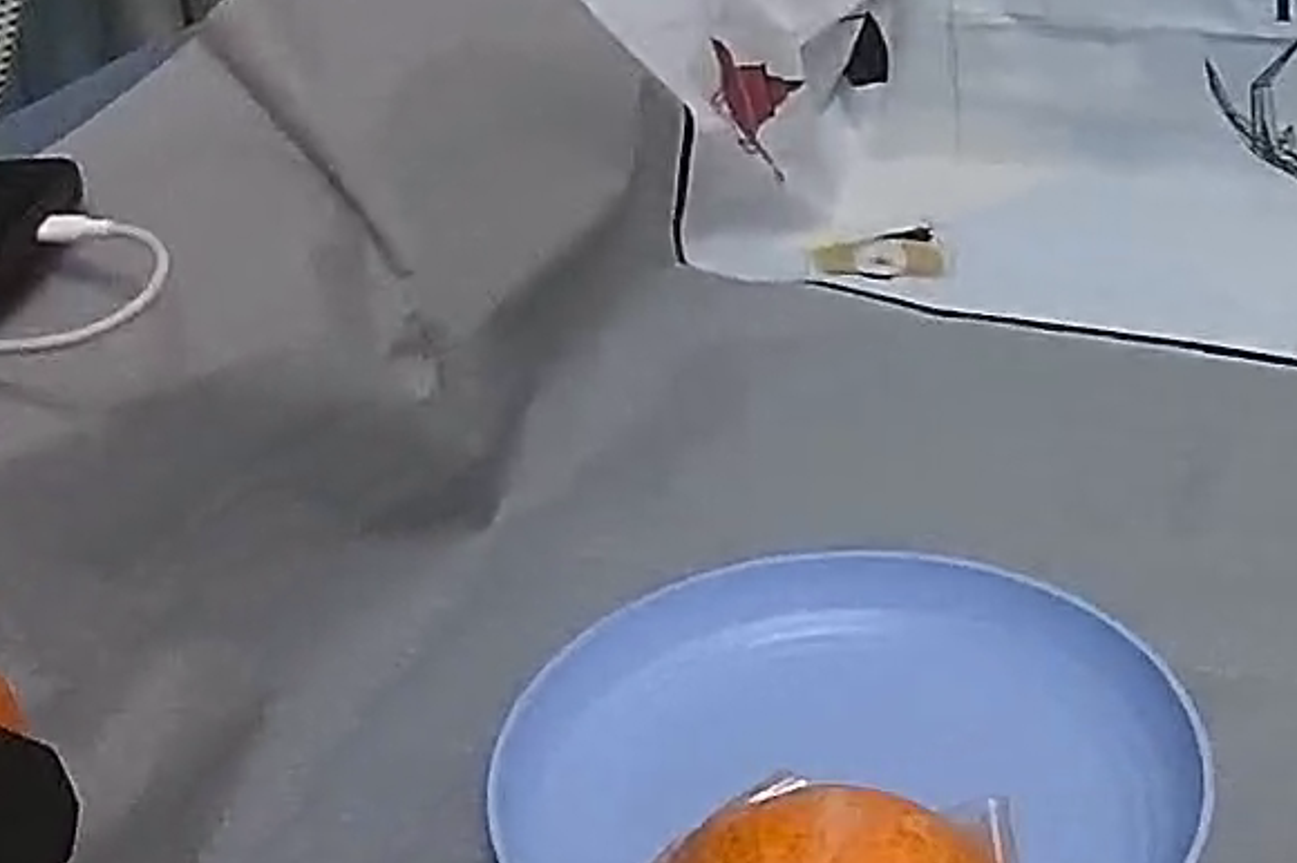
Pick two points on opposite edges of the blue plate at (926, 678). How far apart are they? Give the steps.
Physical size ≈ 19.8 cm
Opposite edges: (501, 725), (1209, 757)
Size in the image = sqrt((1209 - 501)^2 + (757 - 725)^2) = 709 px
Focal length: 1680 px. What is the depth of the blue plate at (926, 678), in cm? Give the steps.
Distance = focal length * physical size / size in the image = 1680 * 19.8 / 709 = 46.9 cm
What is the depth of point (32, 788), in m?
0.202
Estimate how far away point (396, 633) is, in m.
0.548
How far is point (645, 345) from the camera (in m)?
0.691
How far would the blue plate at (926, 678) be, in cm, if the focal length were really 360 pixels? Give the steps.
Distance = focal length * physical size / size in the image = 360 * 19.8 / 709 = 10.1 cm
